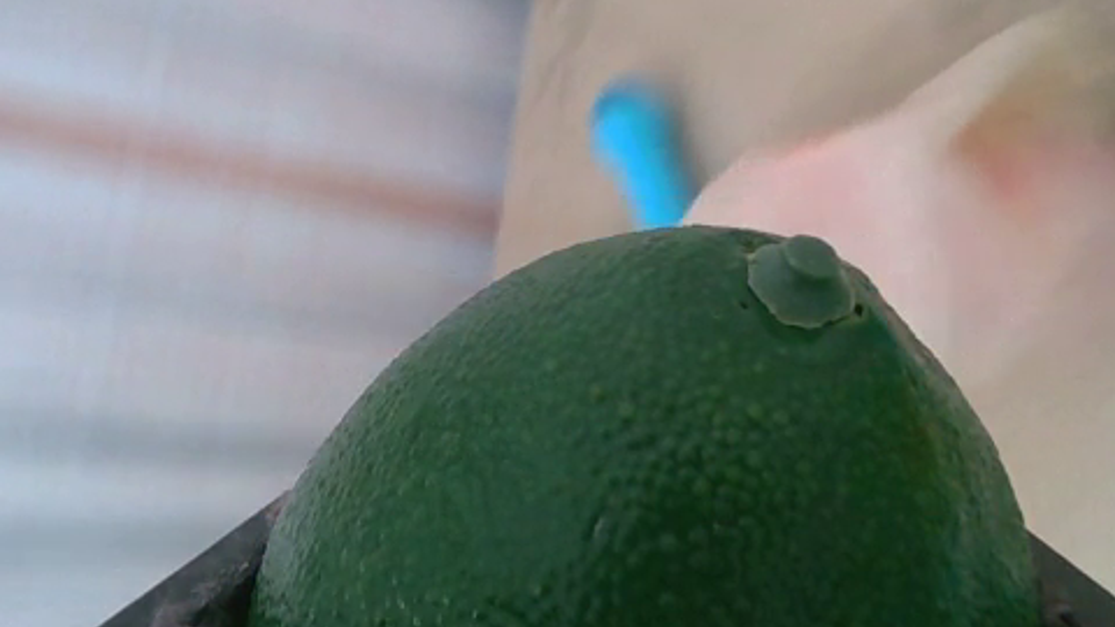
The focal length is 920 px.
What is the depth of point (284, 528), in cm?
7.8
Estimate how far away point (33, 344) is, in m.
0.675
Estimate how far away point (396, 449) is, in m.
0.074
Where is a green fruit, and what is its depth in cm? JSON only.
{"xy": [665, 528], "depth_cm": 6.4}
